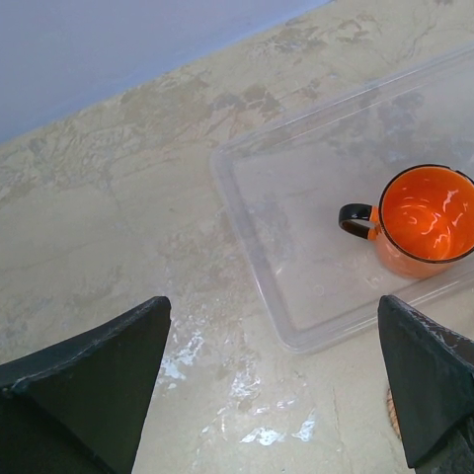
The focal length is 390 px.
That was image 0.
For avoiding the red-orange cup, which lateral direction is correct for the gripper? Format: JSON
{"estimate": "left"}
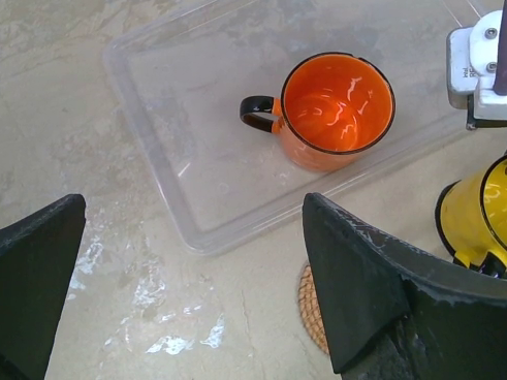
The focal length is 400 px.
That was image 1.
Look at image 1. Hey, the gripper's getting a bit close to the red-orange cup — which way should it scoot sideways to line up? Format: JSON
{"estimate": "right"}
